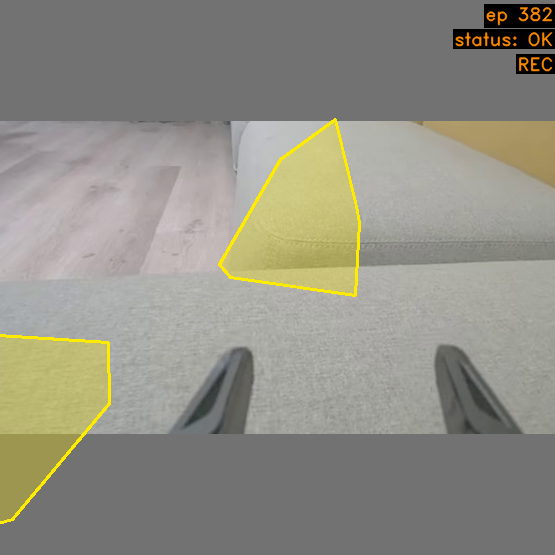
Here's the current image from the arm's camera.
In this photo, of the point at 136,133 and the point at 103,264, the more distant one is the point at 136,133.
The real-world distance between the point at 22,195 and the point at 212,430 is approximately 7 ft.
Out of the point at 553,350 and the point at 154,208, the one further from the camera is the point at 154,208.
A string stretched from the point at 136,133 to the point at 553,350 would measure 10 ft.
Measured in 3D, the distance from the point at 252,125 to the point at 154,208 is 2 ft.
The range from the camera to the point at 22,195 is 6 ft.
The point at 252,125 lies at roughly 4 ft from the camera.
